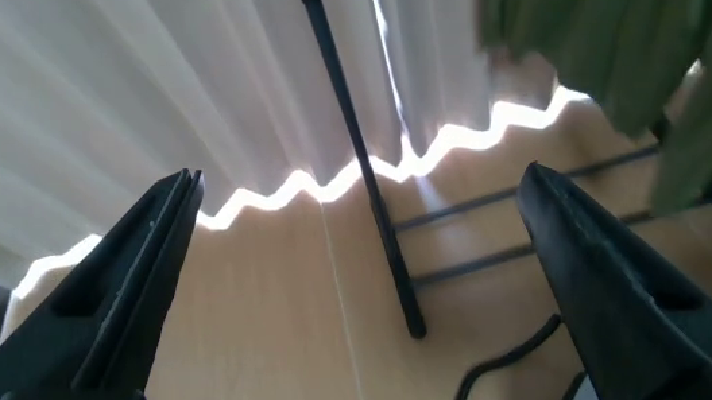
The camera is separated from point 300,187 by 1.211 meters.
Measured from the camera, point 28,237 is 1.154 meters away.
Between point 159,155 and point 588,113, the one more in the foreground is point 159,155.
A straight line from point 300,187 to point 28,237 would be 0.774 meters long.
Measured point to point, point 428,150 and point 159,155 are 0.671 meters apart.
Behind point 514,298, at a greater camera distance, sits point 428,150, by 0.180 meters.
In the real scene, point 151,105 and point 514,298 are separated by 0.882 meters, point to point.
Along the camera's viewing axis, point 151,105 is 0.877 meters out.
